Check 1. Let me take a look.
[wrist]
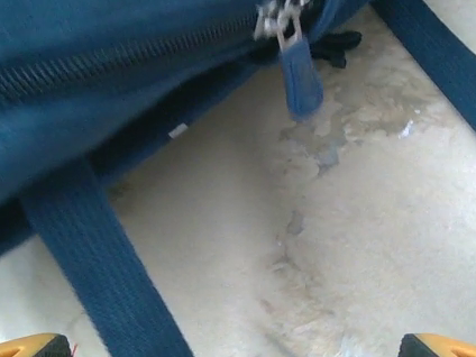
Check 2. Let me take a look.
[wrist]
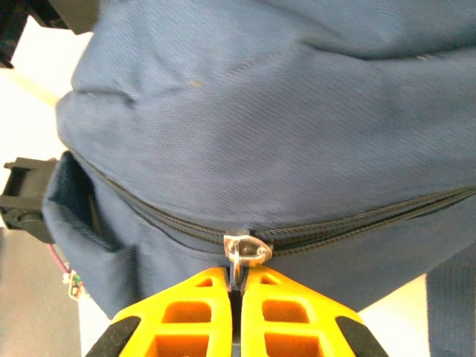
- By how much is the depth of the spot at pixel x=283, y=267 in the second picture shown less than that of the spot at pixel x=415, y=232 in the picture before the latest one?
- 10.8cm.
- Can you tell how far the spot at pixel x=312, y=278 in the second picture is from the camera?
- 10.4cm.
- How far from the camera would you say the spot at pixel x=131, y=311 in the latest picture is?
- 6.6cm.
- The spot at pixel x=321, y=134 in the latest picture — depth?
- 7.5cm.
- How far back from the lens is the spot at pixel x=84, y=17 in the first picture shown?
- 11.3cm.
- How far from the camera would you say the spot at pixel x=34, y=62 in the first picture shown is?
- 11.1cm.
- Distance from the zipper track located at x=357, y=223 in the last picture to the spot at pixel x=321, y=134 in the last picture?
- 3.2cm.
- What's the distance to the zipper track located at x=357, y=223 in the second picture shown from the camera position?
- 8.8cm.
